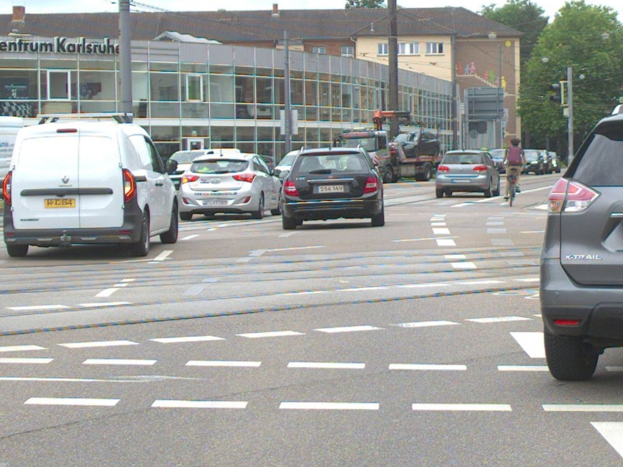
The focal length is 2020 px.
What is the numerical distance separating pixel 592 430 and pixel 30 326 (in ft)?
20.1

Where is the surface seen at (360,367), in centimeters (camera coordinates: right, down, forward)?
(32, 86, 1307)

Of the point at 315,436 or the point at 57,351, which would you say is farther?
the point at 57,351

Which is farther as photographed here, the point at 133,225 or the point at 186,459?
the point at 133,225

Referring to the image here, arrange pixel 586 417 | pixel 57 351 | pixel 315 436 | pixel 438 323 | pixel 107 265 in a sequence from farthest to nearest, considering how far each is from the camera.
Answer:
1. pixel 107 265
2. pixel 438 323
3. pixel 57 351
4. pixel 586 417
5. pixel 315 436

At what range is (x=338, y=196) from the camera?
3357cm

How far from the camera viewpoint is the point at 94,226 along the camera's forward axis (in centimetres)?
2524

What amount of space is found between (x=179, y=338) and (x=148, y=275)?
7020 mm

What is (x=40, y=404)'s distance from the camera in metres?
11.2

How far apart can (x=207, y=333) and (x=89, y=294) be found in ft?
12.8

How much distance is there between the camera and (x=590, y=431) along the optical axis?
10.4 m

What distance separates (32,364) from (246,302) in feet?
15.8

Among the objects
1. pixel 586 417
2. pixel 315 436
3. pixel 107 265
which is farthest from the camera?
pixel 107 265

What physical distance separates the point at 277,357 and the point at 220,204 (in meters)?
28.7

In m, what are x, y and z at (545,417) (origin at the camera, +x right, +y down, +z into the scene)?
(1.26, 0.99, 10.88)

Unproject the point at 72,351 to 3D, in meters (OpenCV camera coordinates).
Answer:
(-1.61, 0.79, 13.64)

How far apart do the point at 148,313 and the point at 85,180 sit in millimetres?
9119

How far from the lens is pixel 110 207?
25201 mm

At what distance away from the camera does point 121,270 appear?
902 inches

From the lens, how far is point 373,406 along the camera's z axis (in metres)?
11.2

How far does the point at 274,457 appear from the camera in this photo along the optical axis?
9500 mm

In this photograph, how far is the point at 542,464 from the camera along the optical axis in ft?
30.7
